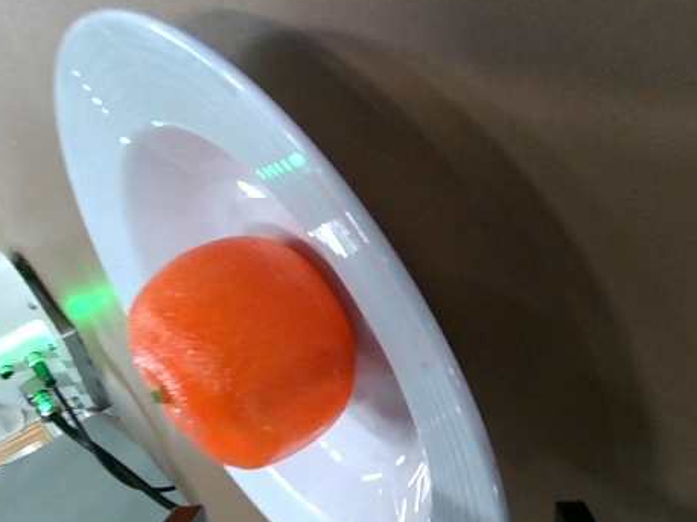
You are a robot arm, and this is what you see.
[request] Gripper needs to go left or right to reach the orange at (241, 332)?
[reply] Left.
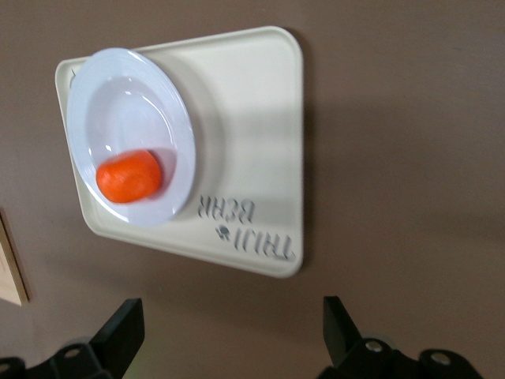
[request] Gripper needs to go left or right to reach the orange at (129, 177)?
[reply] Left.
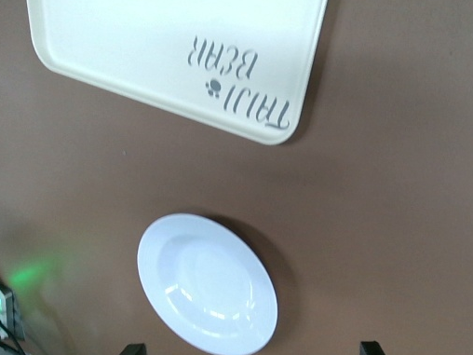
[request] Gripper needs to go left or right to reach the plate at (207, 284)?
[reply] Left.
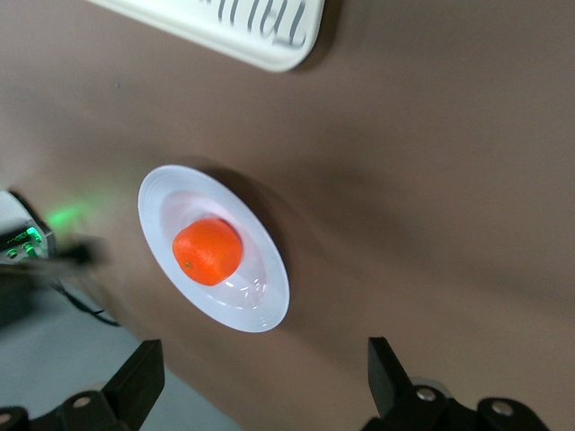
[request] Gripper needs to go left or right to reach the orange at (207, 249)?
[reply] Left.
